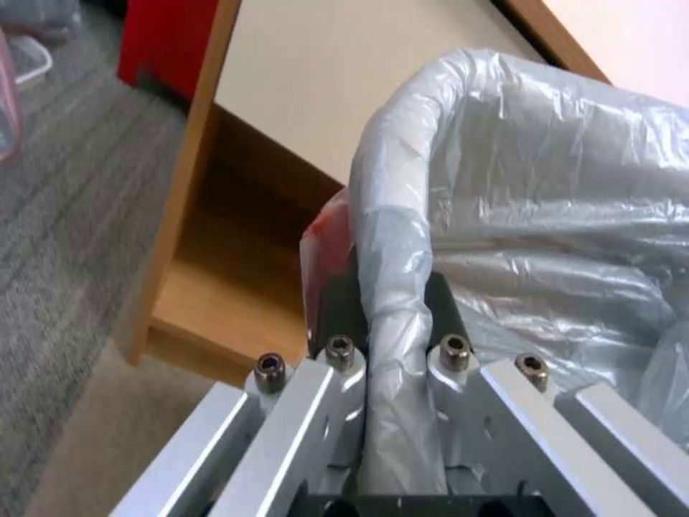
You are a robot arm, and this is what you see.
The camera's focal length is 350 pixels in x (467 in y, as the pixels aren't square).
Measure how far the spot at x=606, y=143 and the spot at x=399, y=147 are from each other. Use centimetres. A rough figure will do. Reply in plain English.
The 3D distance between the spot at x=606, y=143 and the spot at x=399, y=147 comes to 8 cm.
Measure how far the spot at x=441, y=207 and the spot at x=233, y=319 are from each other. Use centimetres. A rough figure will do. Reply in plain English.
The 3D distance between the spot at x=441, y=207 and the spot at x=233, y=319 comes to 34 cm.
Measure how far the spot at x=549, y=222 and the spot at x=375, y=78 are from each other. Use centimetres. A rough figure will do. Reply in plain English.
The 3D distance between the spot at x=549, y=222 and the spot at x=375, y=78 comes to 16 cm.
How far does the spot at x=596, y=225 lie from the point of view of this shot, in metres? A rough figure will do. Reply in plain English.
Measured from the camera, the spot at x=596, y=225 is 0.14 m away.
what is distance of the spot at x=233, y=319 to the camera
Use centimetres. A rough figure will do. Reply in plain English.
Along the camera's viewing axis, the spot at x=233, y=319 is 43 cm out.
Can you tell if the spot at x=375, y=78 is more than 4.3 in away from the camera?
yep
